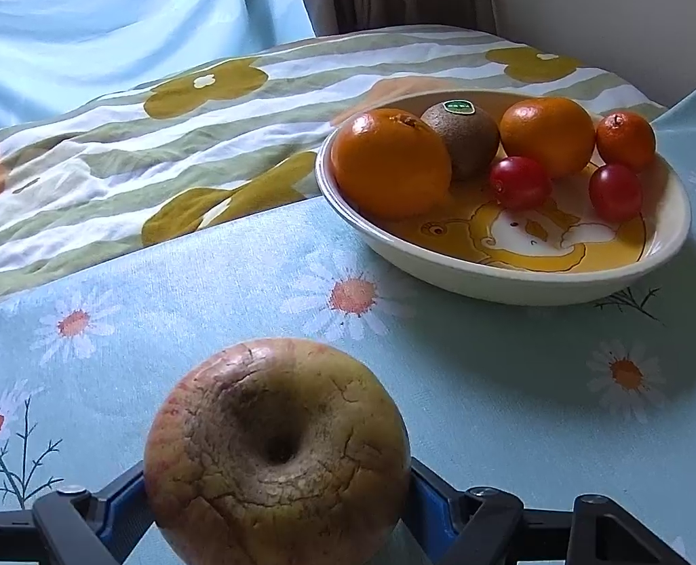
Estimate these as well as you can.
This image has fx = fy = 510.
From the lens, the spot at pixel (262, 344) is about 12 centimetres away.
From the lens, the spot at pixel (173, 279) is about 26 centimetres away.
In camera coordinates, the spot at pixel (129, 243) has a depth of 63 centimetres.
